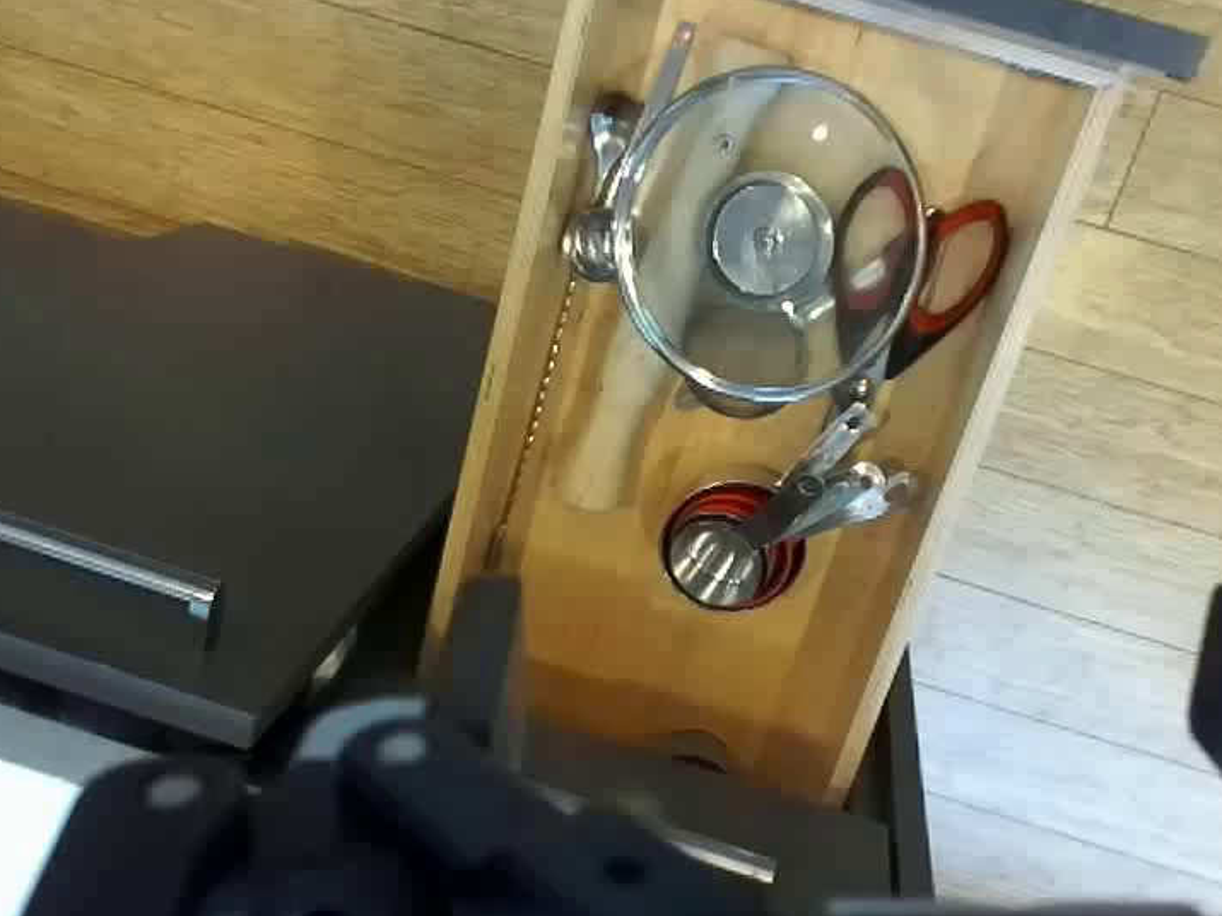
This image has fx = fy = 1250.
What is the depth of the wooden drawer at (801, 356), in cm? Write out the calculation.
Actual size ≈ 27.2 cm
Opposite edges: (508, 268), (995, 414)
Size in pixels = sqrt((995 - 508)^2 + (414 - 268)^2) = 508 px
Distance from the camera = focal length * actual size / size in pixels = 1250 * 27.2 / 508 = 66.9 cm
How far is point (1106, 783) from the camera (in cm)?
155.2
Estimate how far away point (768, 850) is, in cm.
64.5
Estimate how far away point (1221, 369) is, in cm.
135.6
